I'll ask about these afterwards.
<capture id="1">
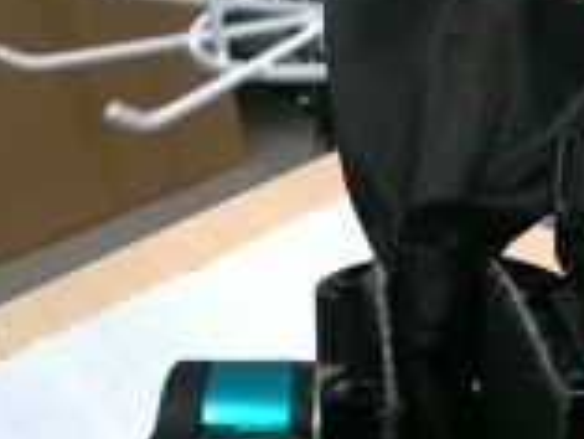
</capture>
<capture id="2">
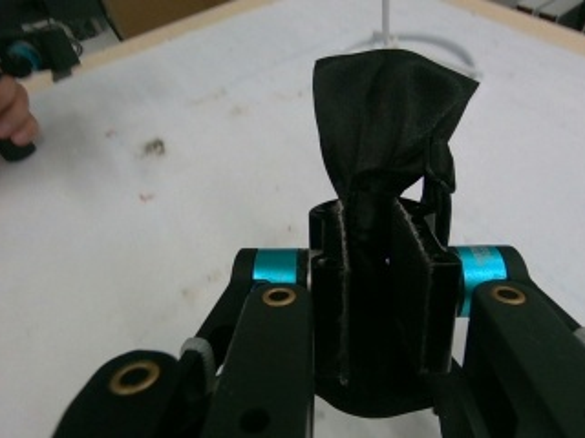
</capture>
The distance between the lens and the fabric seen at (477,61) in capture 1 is 11 centimeters.
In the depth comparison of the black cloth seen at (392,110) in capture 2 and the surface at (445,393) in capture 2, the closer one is the surface at (445,393) in capture 2.
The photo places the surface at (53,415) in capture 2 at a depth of 20 centimeters.
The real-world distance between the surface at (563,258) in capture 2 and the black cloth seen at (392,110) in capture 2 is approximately 16 centimeters.
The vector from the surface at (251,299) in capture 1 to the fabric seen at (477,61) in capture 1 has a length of 40 centimeters.
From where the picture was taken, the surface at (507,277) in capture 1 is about 10 centimeters away.
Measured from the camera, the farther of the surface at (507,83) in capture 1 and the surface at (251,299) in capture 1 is the surface at (251,299) in capture 1.
